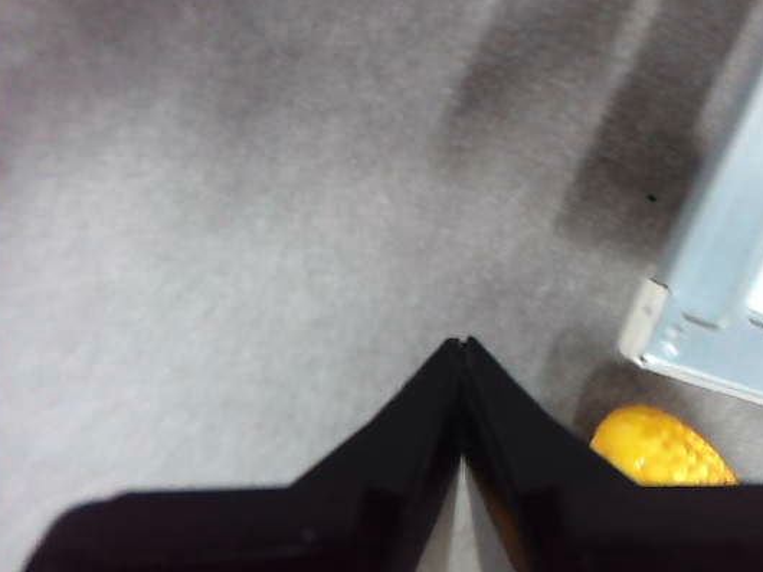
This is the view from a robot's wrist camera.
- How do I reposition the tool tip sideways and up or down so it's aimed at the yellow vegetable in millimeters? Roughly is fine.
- 55 millimetres to the right / 60 millimetres down
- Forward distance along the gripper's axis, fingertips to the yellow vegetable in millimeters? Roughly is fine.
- 59 millimetres
